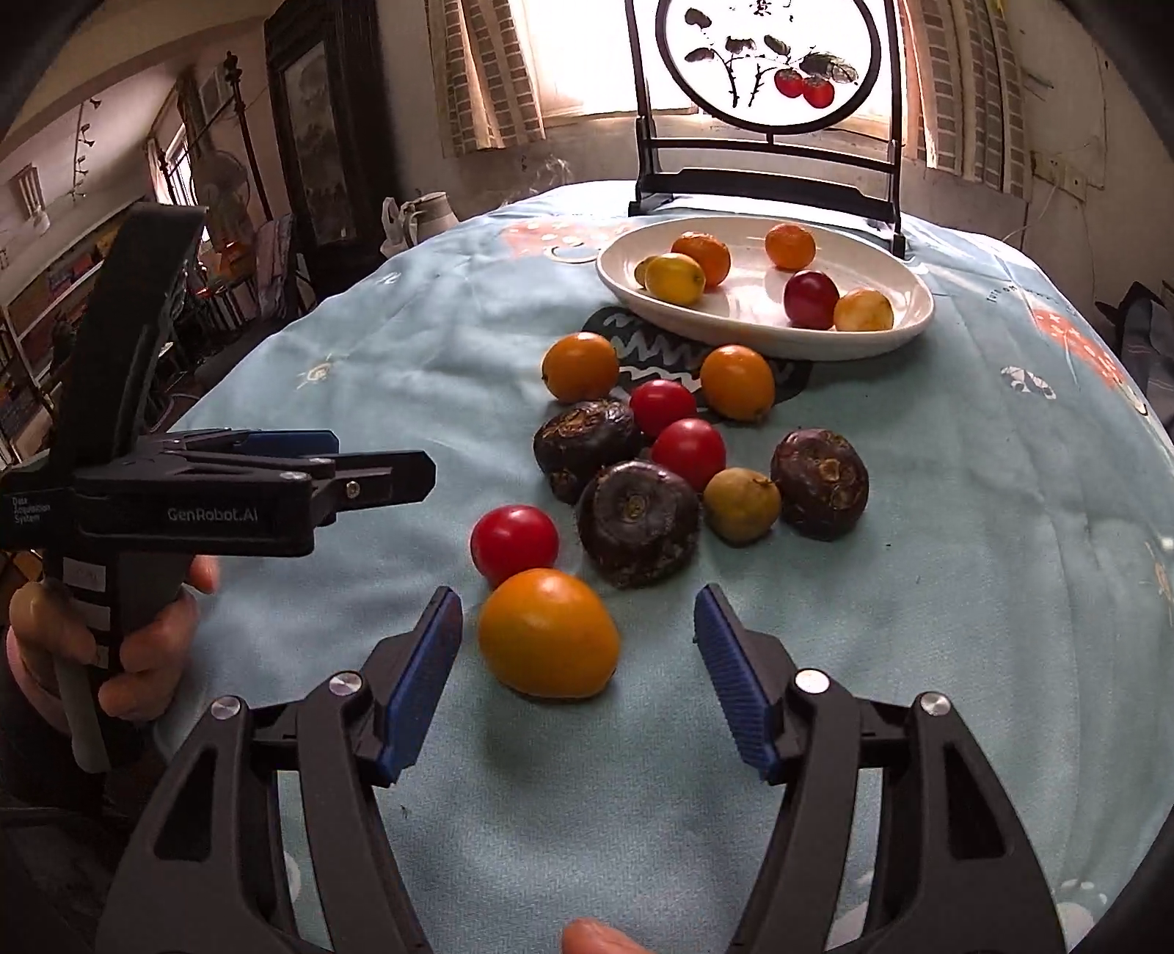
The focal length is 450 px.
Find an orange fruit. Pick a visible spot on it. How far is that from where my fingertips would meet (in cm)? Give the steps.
Where the fingertips would meet: pixel (585, 603), depth ≈ 12.9 cm
Orange fruit: pixel (580, 365), depth ≈ 21.7 cm
Ahead = object depth − fingertip depth = 21.7 − 12.9 = 8.8 cm
Right of the fingertips ≈ -0.1 cm
Down from the fingertips ≈ -9.2 cm
Straight-line distance = √(ahead² + right² + down²) = √(8.8² + (-0.1)² + (-9.2)²) = 12.7 cm
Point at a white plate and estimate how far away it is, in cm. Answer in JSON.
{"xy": [748, 310], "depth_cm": 28.0}
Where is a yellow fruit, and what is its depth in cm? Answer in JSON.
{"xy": [674, 279], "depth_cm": 26.5}
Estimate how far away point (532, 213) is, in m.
0.565
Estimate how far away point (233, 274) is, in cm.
192.7
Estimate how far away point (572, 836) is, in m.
0.093
